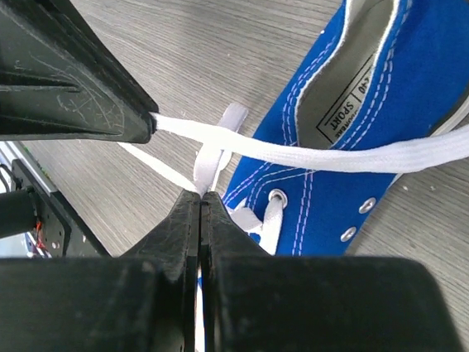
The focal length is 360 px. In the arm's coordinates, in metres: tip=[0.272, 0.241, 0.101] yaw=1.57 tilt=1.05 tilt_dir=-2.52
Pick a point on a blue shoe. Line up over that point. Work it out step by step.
Blue shoe: at (385, 87)
Going straight down, the gripper lands at: (251, 184)
Offset right in the picture: about 0.065 m
Offset up in the picture: about 0.042 m
Picture right, in the arm's axes = (cos(yaw), sin(yaw)) = (cos(1.57), sin(1.57)) = (0.001, 1.000)
Picture up, in the arm's axes = (-sin(yaw), cos(yaw)) = (-1.000, 0.001)
Move = offset right * picture right + offset up * picture up = 0.065 * (0.001, 1.000) + 0.042 * (-1.000, 0.001) = (-0.042, 0.065) m
New position = tip + move = (0.272, 0.241) + (-0.042, 0.065) = (0.230, 0.306) m
Length of the move = sqrt((-0.042)^2 + 0.065^2) = 0.077 m
Lined up before the move (within 0.02 m)? 0.077 >= 0.02, so no
